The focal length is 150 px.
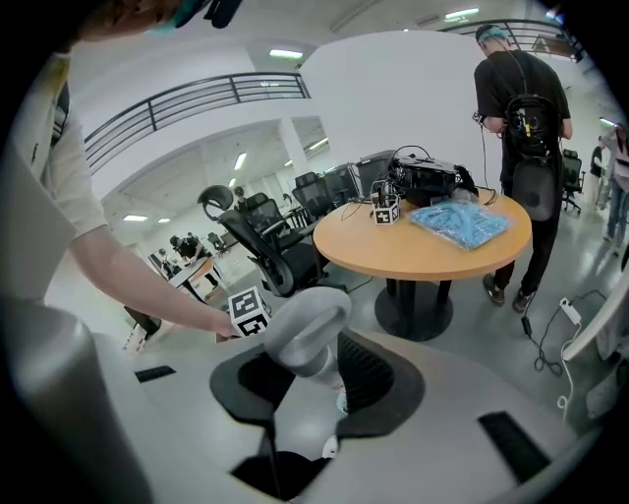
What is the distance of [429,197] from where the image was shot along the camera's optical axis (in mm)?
481

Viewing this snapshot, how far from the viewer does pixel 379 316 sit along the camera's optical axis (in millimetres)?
1051

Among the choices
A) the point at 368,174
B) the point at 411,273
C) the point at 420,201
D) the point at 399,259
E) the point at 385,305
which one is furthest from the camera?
the point at 368,174

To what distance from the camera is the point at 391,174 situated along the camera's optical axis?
0.58m

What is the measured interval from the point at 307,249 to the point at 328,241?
0.78 m

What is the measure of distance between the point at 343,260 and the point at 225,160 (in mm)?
4848

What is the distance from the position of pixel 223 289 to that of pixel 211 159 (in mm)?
3334

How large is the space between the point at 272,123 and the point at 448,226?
3.65 metres

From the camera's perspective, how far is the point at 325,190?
2221 mm

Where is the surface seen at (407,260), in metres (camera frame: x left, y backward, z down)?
(-0.228, -0.348, 0.012)

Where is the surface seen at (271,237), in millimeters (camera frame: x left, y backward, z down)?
(450, -1408, -173)

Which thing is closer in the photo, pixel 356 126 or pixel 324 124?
pixel 356 126

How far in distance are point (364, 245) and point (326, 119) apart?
380.1cm

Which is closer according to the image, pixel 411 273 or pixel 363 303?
pixel 411 273

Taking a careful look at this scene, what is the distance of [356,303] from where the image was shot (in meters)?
1.25

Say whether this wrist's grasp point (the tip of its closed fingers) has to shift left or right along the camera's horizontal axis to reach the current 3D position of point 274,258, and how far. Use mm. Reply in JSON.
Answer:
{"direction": "left", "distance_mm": 267}

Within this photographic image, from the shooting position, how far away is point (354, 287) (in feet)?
4.68

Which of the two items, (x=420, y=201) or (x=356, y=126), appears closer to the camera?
(x=420, y=201)

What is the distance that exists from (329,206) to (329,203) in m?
0.05

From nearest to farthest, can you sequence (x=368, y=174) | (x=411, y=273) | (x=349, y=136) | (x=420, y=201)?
(x=411, y=273), (x=420, y=201), (x=368, y=174), (x=349, y=136)

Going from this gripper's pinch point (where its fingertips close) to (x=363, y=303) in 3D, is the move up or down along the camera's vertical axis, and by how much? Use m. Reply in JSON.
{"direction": "down", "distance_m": 0.363}

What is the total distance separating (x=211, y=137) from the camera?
1.91 meters

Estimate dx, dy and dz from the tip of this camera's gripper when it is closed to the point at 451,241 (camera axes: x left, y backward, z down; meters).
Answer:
(-0.373, -0.220, -0.091)

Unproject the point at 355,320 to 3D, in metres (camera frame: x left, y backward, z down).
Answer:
(-0.297, -1.115, 0.516)

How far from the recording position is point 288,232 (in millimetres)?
2078

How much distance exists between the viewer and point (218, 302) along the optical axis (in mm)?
2122

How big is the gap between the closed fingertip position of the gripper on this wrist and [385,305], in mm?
1199
